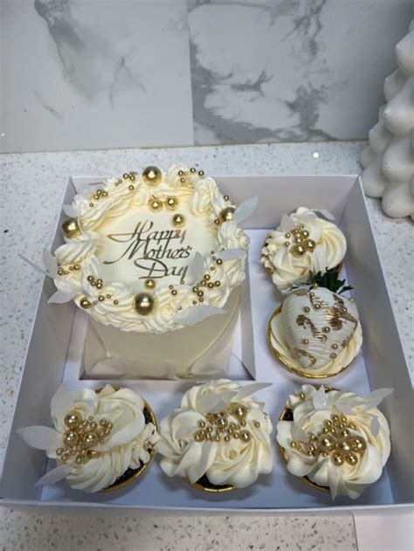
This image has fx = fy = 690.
**Question:** width of the cupcake with white frosting at (96, 437)?
**Answer:** 77 millimetres.

**Question:** How wide is the gold foil cupcake liner at (143, 465), so I know how far to open the claw?
**Answer:** 56 millimetres.

**Question:** Judging from the image, how far is the white fondant leaf at (196, 314) from the cupcake with white frosting at (96, 437)?
**Answer:** 96 millimetres.

**Question:** Need to know how long the cluster of gold beads at (334, 442) is before moving on.
**Answer:** 45 millimetres.

**Question:** Please tell me the depth of the white fondant leaf at (196, 314) as seen from the camera.
**Answer:** 420 millimetres.

